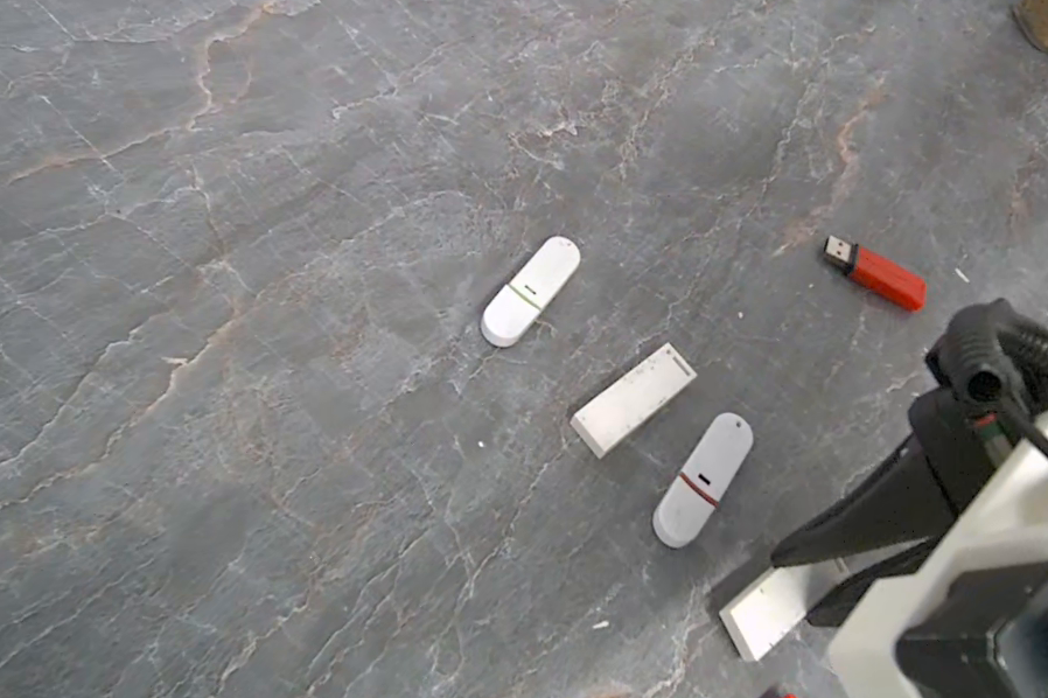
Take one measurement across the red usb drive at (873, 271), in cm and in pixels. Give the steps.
Real size ≈ 5.4 cm
Edge pixels: (824, 244), (924, 300)
Apparent size = sqrt((924 - 824)^2 + (300 - 244)^2) = 115 px
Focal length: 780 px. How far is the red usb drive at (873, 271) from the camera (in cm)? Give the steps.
Distance from the camera = focal length * real size / apparent size = 780 * 5.4 / 115 = 36.6 cm
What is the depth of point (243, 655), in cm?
22.9
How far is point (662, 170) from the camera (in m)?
0.39
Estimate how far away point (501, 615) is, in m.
0.26
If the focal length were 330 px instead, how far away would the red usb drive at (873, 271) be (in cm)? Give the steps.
Distance from the camera = focal length * real size / apparent size = 330 * 5.4 / 115 = 15.5 cm
